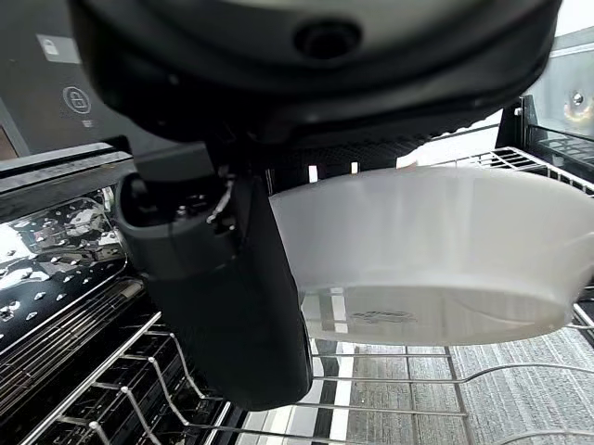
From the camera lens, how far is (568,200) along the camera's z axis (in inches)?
3.32

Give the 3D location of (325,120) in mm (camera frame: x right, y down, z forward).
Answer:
(5, -21, 52)

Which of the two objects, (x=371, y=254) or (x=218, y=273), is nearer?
(x=218, y=273)

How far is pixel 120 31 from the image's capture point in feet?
0.136

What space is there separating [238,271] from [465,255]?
0.231 ft

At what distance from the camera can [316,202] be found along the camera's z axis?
0.280 ft

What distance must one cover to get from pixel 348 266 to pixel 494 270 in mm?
46

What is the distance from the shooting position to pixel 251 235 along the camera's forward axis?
0.060 meters

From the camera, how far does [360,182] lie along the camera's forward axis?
84mm

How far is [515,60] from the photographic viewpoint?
45mm

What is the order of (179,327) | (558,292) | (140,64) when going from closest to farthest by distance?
(140,64) → (179,327) → (558,292)

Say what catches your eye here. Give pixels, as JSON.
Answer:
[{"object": "white bowl", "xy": [426, 250]}]

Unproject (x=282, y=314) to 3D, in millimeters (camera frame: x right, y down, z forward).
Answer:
(-3, 21, 69)

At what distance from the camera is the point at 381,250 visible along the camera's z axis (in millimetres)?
86

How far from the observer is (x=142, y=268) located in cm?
5.8

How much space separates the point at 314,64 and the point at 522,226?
0.274 ft

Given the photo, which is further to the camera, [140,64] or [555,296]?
[555,296]

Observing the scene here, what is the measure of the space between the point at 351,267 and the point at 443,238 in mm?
29
